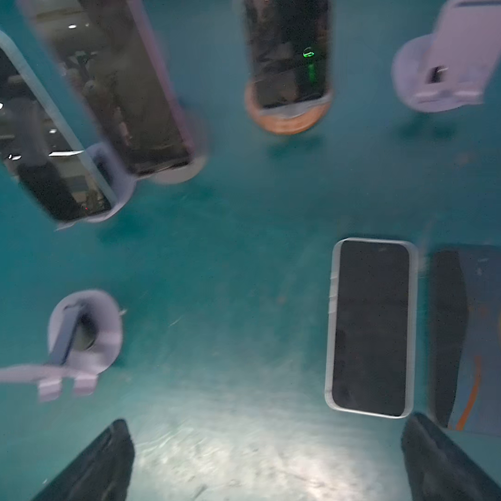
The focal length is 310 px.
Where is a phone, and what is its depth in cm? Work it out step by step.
Position in the image: (371, 325)
Opposite edges: (328, 325), (415, 329)
Size in the image = √((415 - 328)² + (329 - 325)²) = 87 px
True size ≈ 7.7 cm
Depth = focal length · true size / size in the image = 310 · 7.7 / 87 = 27.4 cm
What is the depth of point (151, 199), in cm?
34.4
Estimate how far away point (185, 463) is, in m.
0.30
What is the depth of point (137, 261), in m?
0.34
